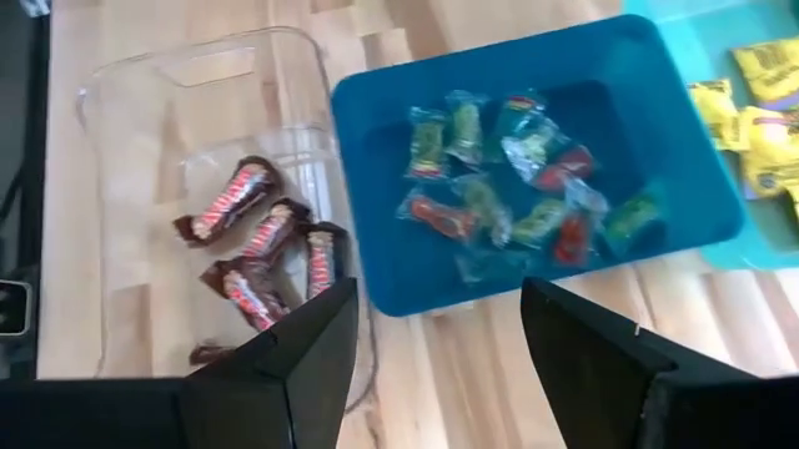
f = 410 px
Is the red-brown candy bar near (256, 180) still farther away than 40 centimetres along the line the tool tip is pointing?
No

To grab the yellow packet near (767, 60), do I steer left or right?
right

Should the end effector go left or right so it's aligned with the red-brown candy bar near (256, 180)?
left

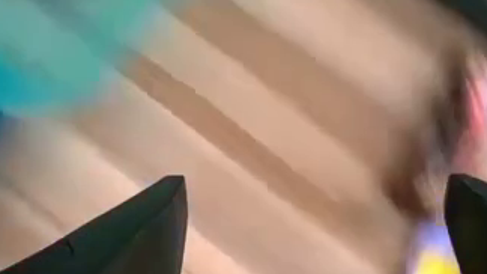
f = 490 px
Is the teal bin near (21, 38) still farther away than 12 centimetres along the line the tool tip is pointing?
Yes

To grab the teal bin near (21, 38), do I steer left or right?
left

